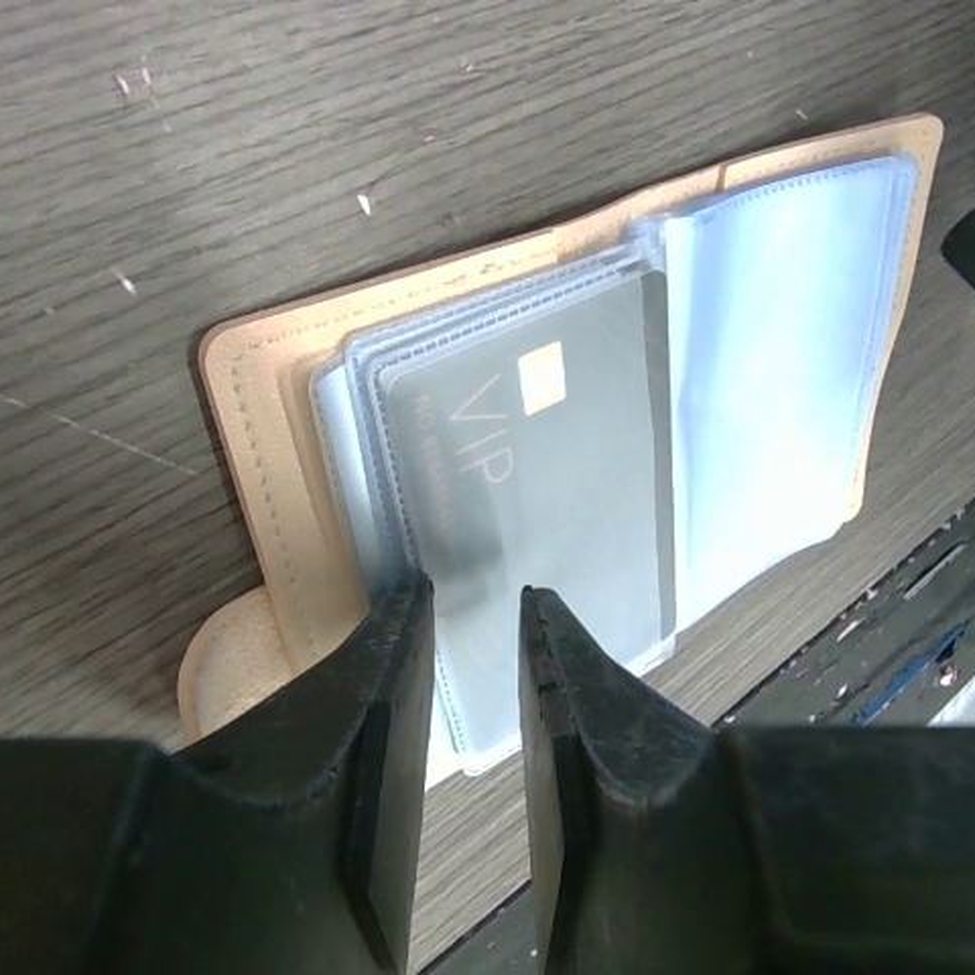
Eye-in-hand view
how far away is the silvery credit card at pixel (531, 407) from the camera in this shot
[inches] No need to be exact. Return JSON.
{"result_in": 6}
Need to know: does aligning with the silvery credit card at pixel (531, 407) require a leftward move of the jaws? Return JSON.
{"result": false}
